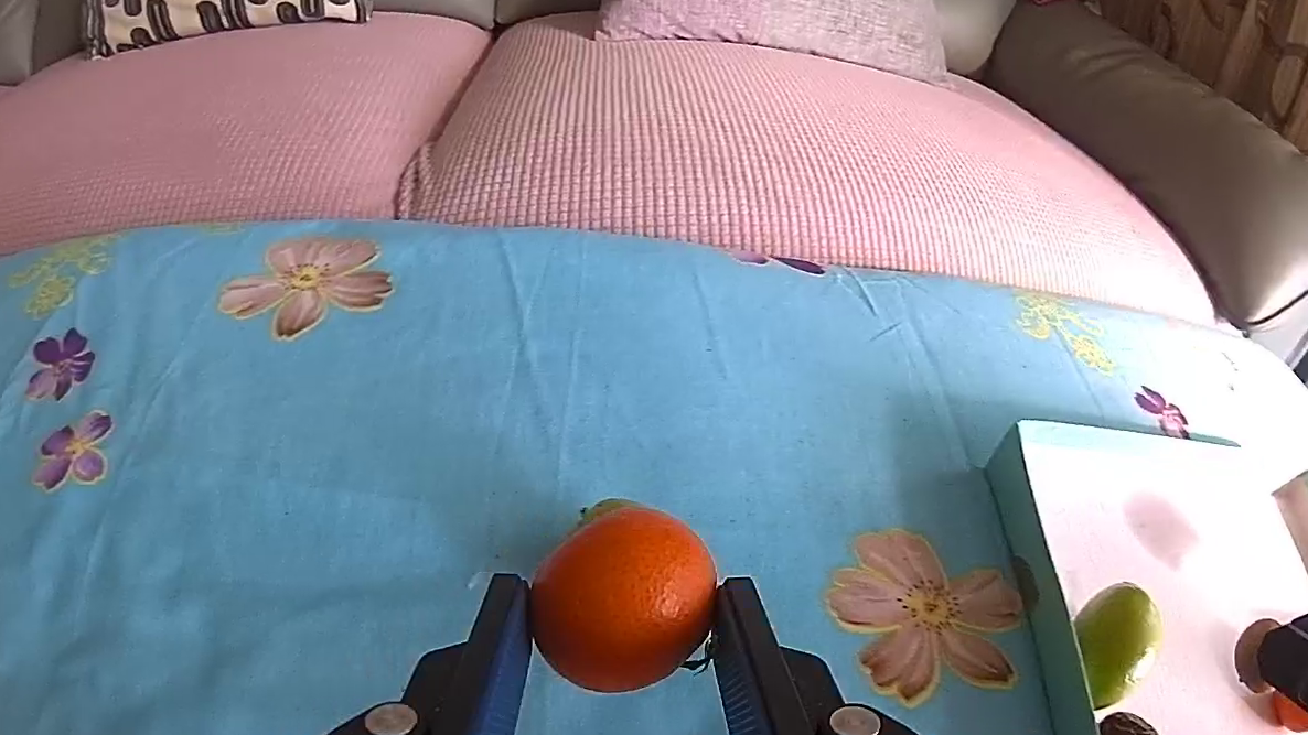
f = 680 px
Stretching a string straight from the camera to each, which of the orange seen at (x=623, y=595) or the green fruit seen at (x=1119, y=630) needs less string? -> the orange
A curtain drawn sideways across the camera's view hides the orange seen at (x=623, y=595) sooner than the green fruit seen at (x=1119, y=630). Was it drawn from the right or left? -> left
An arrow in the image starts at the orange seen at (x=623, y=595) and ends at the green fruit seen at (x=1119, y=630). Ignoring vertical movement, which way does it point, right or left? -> right
